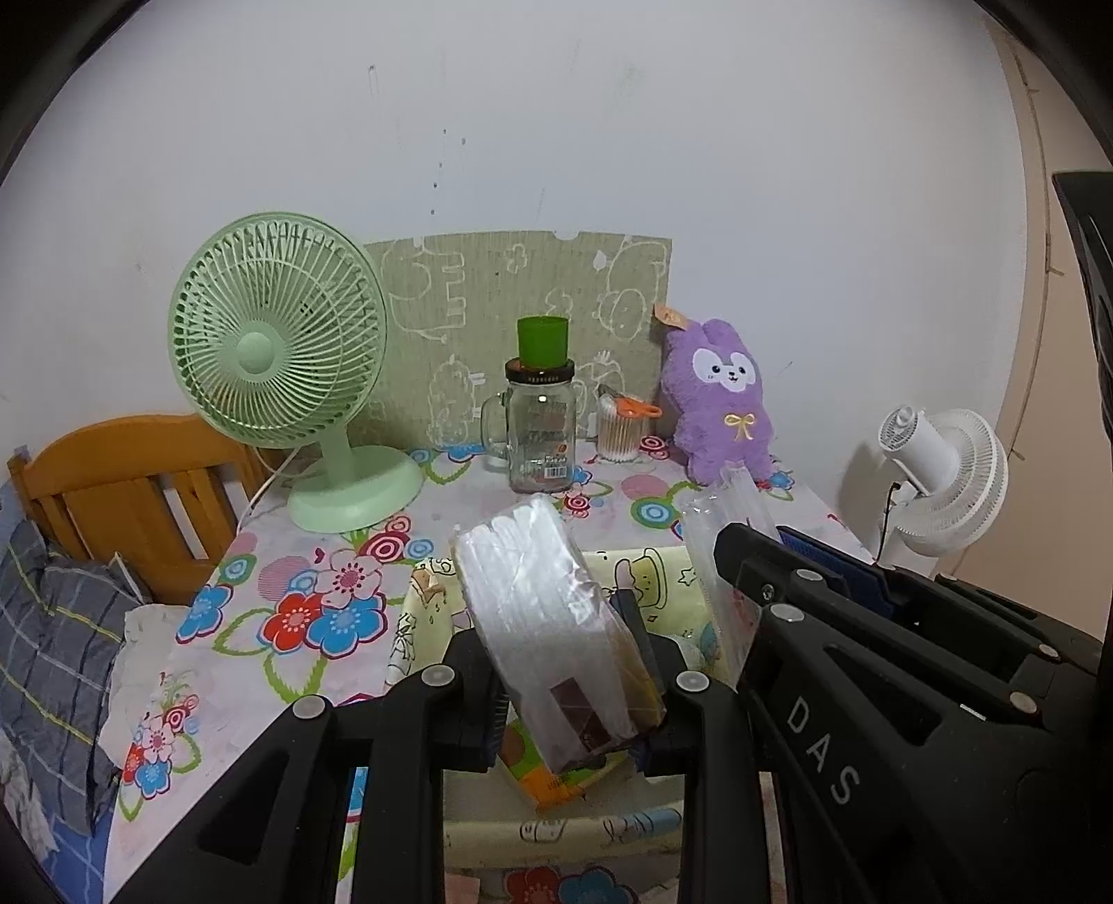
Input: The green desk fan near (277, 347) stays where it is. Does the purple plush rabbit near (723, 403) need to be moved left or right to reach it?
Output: left
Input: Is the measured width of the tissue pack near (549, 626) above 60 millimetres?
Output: no
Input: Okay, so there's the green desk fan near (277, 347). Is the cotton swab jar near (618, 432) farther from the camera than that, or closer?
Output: farther
